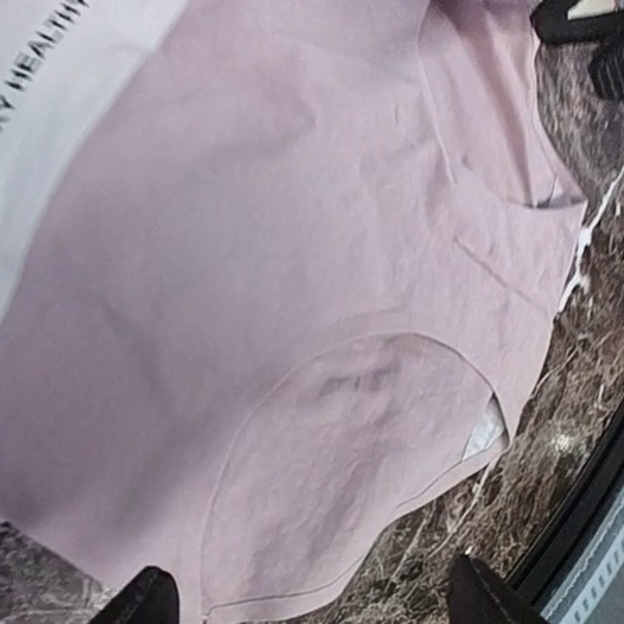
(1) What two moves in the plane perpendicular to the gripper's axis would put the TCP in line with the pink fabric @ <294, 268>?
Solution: 0.6 centimeters to the left, then 4.2 centimeters up
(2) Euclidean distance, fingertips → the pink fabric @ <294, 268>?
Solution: 10.5 centimeters
